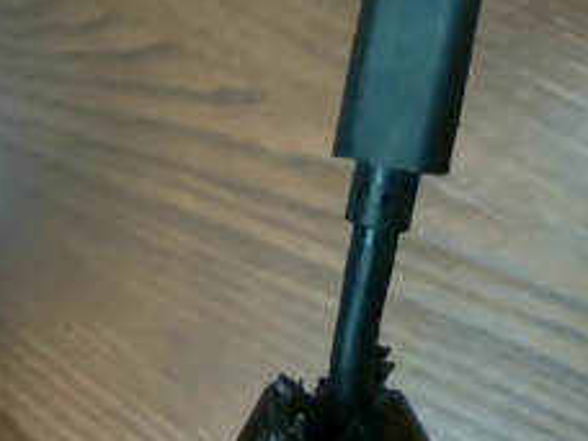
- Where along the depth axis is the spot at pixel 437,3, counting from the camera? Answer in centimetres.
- Around 8.4 centimetres.
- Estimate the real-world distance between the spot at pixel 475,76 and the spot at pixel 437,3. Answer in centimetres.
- Around 20.5 centimetres.
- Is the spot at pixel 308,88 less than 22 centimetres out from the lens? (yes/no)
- No.
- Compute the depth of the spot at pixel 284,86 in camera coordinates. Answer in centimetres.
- Around 31.7 centimetres.
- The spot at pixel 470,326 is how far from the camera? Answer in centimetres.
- Around 28.8 centimetres.
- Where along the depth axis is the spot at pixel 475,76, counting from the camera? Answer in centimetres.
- Around 28.2 centimetres.
